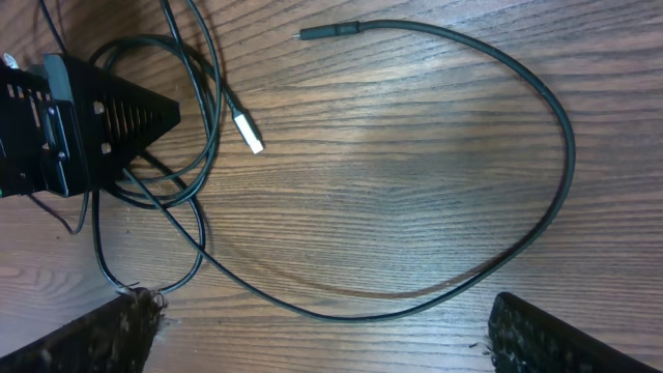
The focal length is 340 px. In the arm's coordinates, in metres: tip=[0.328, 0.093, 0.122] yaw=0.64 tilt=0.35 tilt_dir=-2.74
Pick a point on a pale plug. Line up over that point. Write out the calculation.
Pale plug: at (246, 132)
Spot straight below the gripper: (400, 175)
Offset right in the image ≈ -0.108 m
Offset up in the image ≈ 0.019 m
Image right, in the arm's axes = (cos(yaw), sin(yaw)) = (cos(0.64), sin(0.64)) = (0.802, 0.597)
Image up, in the arm's axes = (-sin(yaw), cos(yaw)) = (-0.597, 0.802)
Move = offset right * image right + offset up * image up = -0.108 * (0.802, 0.597) + 0.019 * (-0.597, 0.802) = (-0.098, -0.049) m
Goal = tip + move = (0.328, 0.093) + (-0.098, -0.049) = (0.230, 0.044) m
Length of the move = sqrt((-0.098)^2 + (-0.049)^2) = 0.110 m
Lined up before moving (within 0.02 m)? 0.110 >= 0.02, so no
